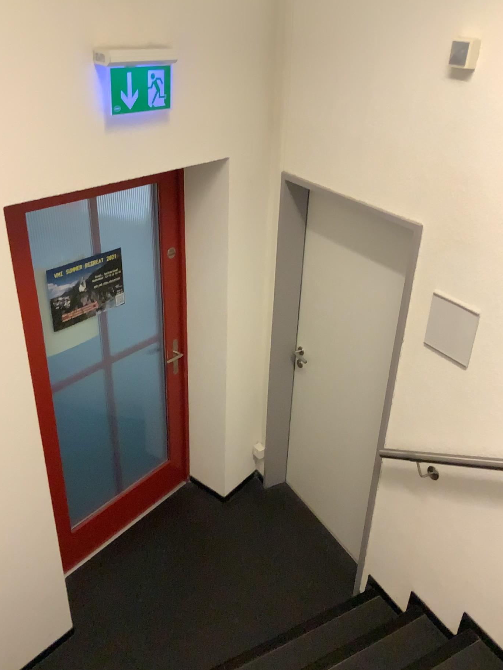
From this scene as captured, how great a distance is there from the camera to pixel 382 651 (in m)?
2.47

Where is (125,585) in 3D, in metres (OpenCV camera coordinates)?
(-0.67, 1.33, 3.13)

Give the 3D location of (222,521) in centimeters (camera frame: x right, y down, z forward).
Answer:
(-17, 113, 356)

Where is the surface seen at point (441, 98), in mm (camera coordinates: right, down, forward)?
(637, -795, 1980)

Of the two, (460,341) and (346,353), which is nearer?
(460,341)

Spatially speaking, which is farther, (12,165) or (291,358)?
(291,358)

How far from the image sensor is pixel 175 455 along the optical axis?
12.3 feet

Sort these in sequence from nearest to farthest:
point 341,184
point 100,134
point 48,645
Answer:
point 100,134 → point 341,184 → point 48,645

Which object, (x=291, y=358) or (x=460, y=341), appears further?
(x=291, y=358)

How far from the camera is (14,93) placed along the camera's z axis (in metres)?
1.80

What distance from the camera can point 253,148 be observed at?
284cm

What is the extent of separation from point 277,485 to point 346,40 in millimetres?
2627

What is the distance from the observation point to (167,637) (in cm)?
286

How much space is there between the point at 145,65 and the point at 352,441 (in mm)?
2067

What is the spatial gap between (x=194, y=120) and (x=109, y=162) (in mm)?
489

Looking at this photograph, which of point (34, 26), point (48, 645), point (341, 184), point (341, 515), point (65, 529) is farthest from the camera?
point (341, 515)

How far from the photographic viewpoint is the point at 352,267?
2.82 metres

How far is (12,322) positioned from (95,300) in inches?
29.6

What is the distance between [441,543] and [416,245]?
124 cm

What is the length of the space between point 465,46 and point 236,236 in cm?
144

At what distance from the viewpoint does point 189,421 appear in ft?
11.8

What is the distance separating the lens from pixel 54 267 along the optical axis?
8.41 feet

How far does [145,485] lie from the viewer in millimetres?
3663
